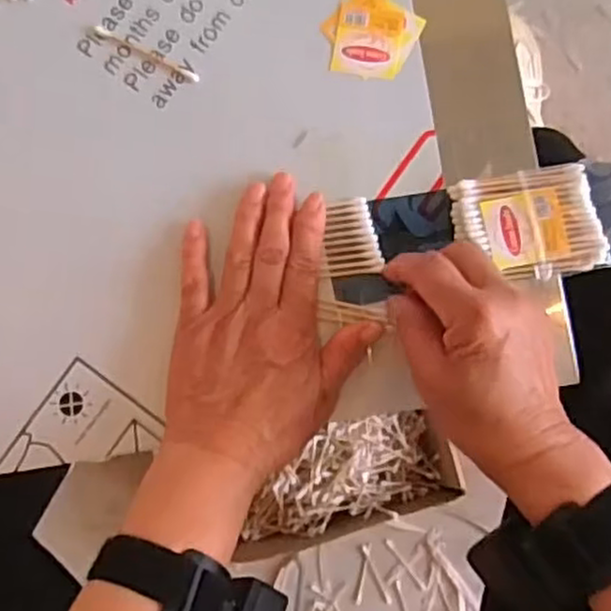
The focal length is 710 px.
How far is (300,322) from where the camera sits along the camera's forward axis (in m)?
0.397

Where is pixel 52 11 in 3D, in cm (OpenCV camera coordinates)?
(-15.6, -18.2, 43.1)

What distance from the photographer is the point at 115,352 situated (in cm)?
42.9

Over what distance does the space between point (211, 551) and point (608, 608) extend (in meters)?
0.178

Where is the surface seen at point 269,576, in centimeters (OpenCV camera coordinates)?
(-4.0, 30.5, 84.1)

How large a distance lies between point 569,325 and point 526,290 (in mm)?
32

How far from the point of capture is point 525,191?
1.323 ft

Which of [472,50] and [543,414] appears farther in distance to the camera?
[472,50]

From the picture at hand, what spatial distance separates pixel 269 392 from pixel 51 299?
15.1 cm

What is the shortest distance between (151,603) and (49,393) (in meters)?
0.155

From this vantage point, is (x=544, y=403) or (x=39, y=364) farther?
(x=39, y=364)

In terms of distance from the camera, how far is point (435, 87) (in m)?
0.423

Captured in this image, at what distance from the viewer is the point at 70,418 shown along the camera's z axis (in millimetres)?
425

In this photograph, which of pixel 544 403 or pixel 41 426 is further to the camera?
pixel 41 426

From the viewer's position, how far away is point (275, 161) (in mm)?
423

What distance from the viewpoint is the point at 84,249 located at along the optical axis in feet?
1.420

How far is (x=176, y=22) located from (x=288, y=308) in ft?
0.627

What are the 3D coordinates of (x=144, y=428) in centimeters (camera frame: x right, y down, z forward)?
(-9.3, 7.0, 42.3)

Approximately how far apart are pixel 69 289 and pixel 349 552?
1.809ft

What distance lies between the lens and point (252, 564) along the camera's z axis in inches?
32.75

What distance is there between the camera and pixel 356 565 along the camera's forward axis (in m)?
0.857
